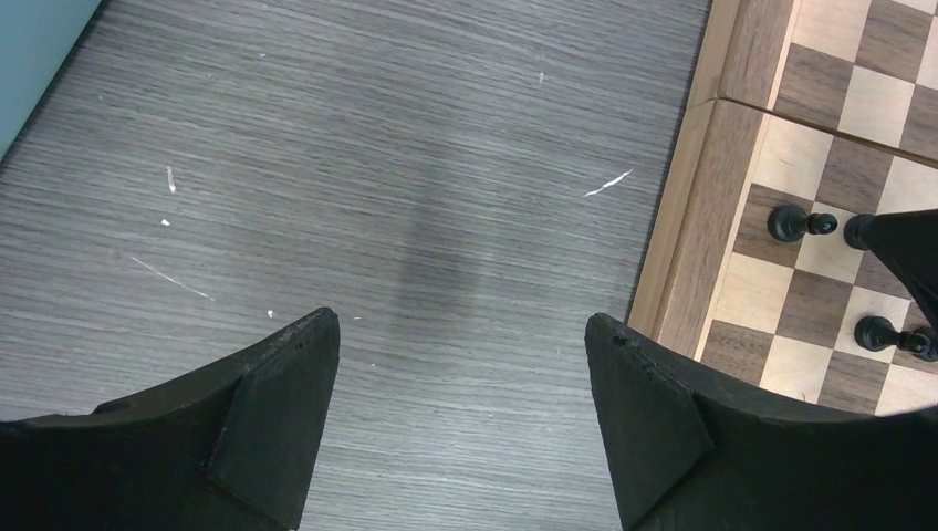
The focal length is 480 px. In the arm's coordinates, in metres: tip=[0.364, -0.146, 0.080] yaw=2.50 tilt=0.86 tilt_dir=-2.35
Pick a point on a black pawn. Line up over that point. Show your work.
Black pawn: at (792, 224)
Where the gripper would land: (441, 304)
Gap right in the image ~ 0.141 m
Gap up in the image ~ 0.035 m
Image right, in the arm's axes = (cos(yaw), sin(yaw)) = (cos(2.50), sin(2.50)) = (-0.801, 0.598)
Image up, in the arm's axes = (-sin(yaw), cos(yaw)) = (-0.598, -0.801)
Move = gap right * image right + gap up * image up = 0.141 * (-0.801, 0.598) + 0.035 * (-0.598, -0.801) = (-0.134, 0.056) m
Target = tip + move = (0.364, -0.146) + (-0.134, 0.056) = (0.230, -0.090) m
Length of the move = sqrt((-0.134)**2 + 0.056**2) = 0.145 m
Already lined up (within 0.02 m)? 0.145 >= 0.02, so no
